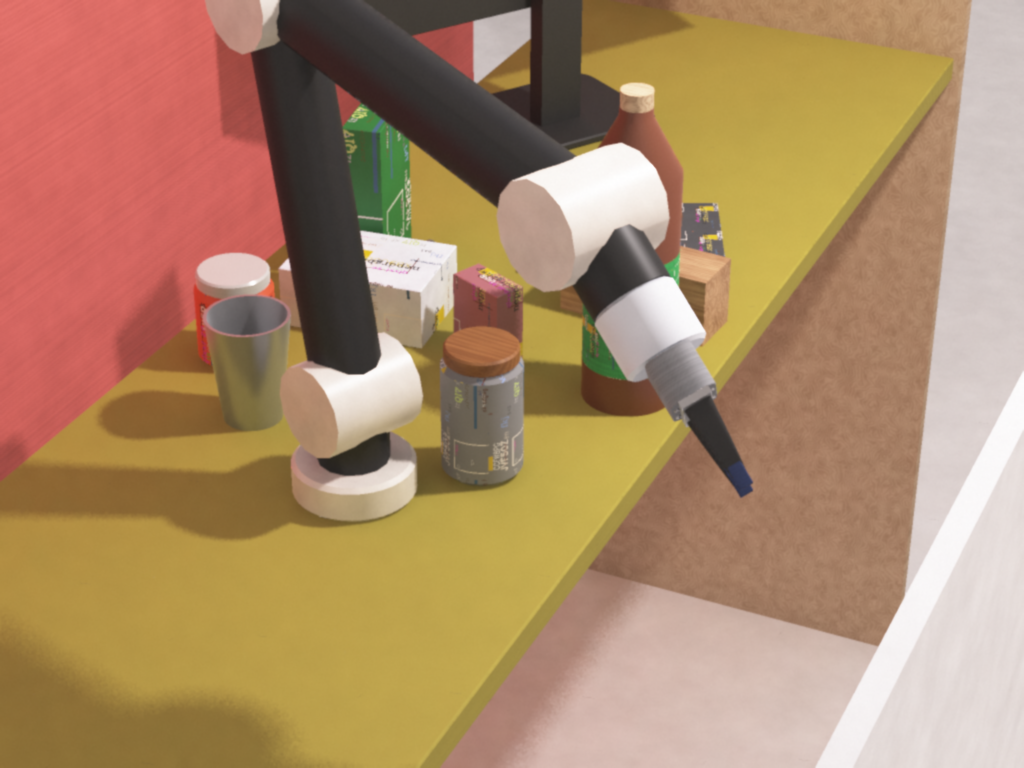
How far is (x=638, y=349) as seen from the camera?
1.571 m

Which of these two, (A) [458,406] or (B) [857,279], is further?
(B) [857,279]

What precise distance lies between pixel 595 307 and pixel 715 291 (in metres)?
0.638

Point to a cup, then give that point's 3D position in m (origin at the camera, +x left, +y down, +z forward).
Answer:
[249, 358], at (0.237, -0.023, 2.031)

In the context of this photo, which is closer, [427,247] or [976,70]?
[427,247]

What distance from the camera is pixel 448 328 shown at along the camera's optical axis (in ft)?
7.373

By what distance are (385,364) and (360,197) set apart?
39.3 centimetres

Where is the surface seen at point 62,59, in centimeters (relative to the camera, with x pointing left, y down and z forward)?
(44.9, -32.4, 225.3)

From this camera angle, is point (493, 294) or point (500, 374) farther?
point (493, 294)

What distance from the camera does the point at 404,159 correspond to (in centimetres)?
233.3

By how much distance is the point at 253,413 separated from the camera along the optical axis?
2.069m

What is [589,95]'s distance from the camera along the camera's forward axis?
2.719 meters

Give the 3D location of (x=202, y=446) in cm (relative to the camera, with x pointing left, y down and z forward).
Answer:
(28.3, 5.7, 205.8)

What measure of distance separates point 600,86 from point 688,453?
75.1 centimetres

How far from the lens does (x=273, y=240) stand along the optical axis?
2745 mm

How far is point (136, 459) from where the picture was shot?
2039 mm

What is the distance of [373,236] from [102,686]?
672 millimetres

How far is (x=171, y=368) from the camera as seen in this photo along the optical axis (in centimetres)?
217.8
